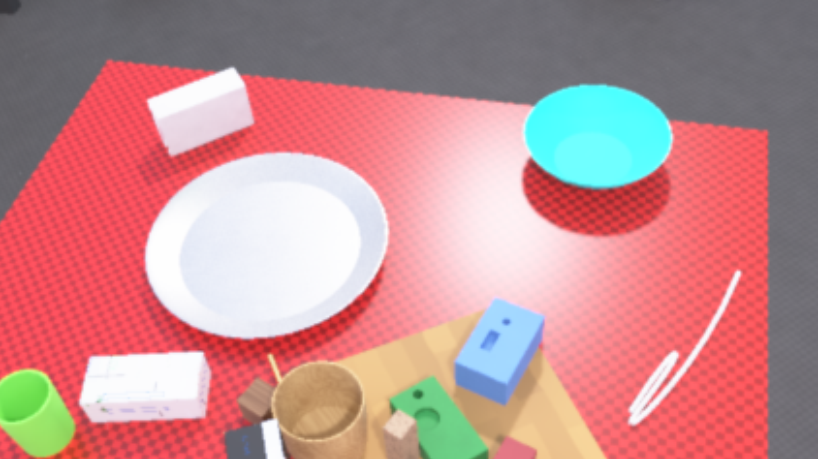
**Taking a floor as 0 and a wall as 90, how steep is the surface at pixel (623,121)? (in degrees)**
43°.

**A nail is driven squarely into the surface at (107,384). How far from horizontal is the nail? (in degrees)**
90°.

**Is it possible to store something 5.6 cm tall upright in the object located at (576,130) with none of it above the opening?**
No.

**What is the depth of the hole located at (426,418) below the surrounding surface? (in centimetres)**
0.7 cm.

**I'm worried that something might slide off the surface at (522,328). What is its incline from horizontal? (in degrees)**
1°.

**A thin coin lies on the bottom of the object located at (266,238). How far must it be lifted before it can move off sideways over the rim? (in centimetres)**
1.5 cm.

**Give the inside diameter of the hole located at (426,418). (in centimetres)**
2.4 cm.

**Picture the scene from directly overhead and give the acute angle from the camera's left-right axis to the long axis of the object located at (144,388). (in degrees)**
2°.

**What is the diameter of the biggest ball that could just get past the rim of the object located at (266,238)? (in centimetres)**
26.3 cm.

